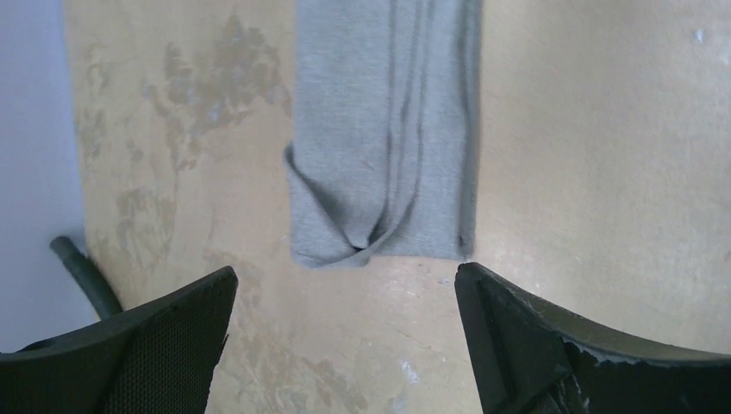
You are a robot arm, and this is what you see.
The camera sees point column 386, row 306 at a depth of 30.8 centimeters.
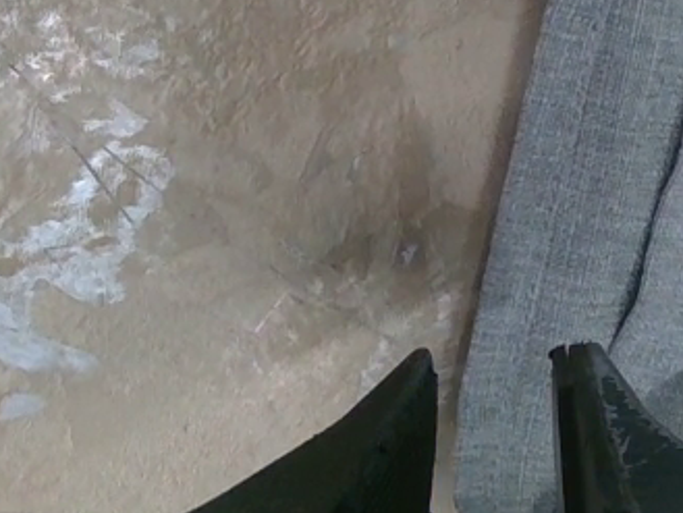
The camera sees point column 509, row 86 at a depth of 15.4 centimeters.
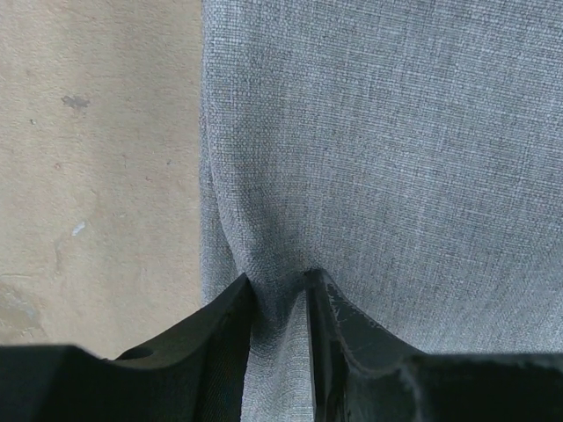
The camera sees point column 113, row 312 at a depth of 17.9 centimeters.
